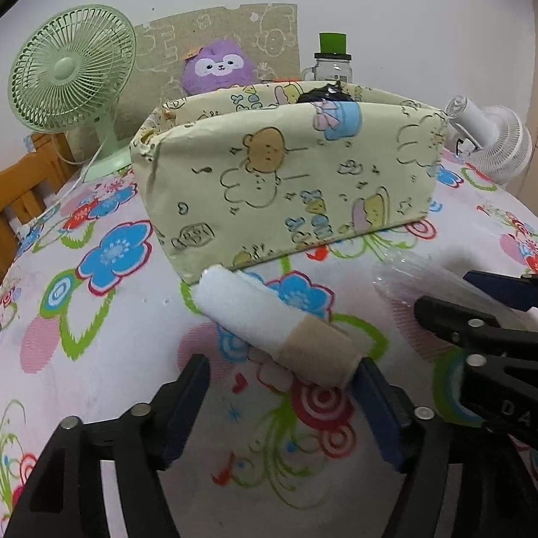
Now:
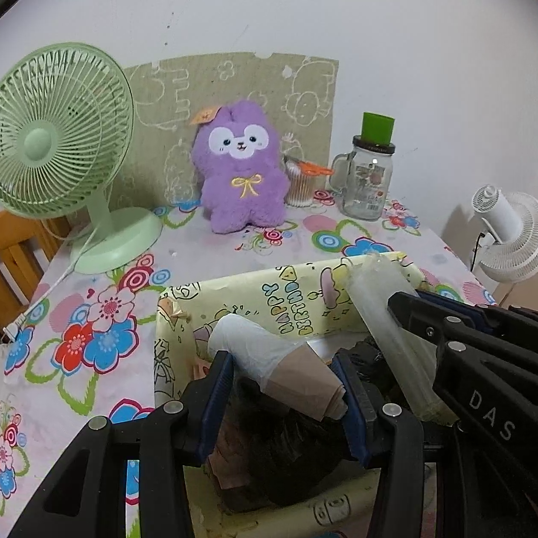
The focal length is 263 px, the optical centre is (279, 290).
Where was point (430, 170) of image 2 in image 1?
[400, 88]
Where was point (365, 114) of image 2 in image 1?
[321, 35]
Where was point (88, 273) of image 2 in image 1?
[96, 178]
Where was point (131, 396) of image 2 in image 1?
[125, 221]
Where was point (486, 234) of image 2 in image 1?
[464, 140]
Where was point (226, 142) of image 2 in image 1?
[209, 67]
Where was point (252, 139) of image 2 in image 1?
[230, 63]
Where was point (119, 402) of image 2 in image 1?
[113, 228]
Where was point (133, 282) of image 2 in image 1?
hidden
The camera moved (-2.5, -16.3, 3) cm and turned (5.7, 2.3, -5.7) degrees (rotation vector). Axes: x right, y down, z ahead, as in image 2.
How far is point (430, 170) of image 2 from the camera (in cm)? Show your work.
Same point in image 1: (400, 88)
Lens distortion: too large to triangulate
Estimated depth ≈ 54.2 cm
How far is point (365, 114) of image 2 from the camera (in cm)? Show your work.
Same point in image 1: (321, 35)
Lens distortion: too large to triangulate
Estimated depth ≈ 32.6 cm
